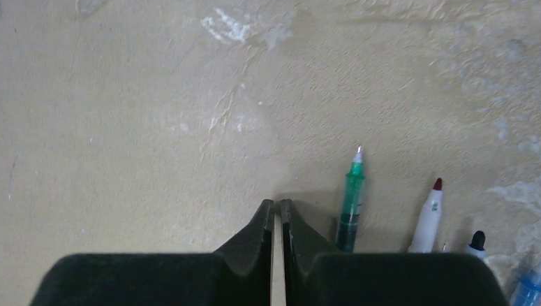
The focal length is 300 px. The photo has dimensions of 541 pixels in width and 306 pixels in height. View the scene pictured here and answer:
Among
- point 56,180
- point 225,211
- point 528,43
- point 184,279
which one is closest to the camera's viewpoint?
point 184,279

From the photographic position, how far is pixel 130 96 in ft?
0.545

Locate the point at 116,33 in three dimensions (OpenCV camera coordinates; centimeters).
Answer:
(-8.1, -6.3, 16.4)

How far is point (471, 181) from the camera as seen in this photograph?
12.9 cm

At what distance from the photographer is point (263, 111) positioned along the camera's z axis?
14.9 cm

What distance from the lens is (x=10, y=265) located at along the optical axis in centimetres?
20.7

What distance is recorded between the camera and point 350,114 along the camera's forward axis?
5.46 inches

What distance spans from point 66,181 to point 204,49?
11.8 cm

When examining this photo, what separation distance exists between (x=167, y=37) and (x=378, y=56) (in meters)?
0.104

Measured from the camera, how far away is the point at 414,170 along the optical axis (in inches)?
5.30

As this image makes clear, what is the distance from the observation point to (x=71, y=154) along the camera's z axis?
181mm

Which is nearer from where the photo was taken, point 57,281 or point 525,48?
point 57,281

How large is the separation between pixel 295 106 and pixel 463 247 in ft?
0.332

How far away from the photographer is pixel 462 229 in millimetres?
132

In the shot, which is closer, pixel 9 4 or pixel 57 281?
pixel 57 281

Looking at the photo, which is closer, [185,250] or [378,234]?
[378,234]

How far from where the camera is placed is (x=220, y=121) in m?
0.155

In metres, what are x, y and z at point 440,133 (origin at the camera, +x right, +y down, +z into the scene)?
(0.075, -0.009, 0.130)

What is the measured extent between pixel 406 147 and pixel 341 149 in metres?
0.029

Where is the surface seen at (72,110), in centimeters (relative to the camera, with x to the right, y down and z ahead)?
(-11.3, -2.5, 17.7)

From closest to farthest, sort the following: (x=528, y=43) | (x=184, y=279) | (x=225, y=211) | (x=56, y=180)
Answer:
(x=184, y=279), (x=528, y=43), (x=225, y=211), (x=56, y=180)

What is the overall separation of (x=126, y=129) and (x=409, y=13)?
0.152 m

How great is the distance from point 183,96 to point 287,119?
5.6 centimetres
